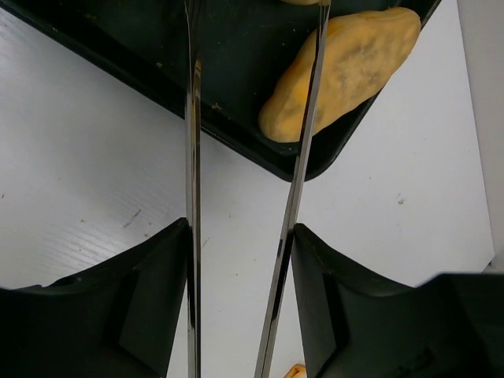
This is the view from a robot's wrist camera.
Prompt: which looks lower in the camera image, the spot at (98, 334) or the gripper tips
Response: The spot at (98, 334).

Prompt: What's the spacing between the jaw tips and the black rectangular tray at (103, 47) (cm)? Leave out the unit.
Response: 10.9

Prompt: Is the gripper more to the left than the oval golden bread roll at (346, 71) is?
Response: Yep.

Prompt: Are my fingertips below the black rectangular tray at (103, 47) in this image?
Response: Yep.

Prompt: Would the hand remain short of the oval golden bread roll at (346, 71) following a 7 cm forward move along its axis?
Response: Yep.

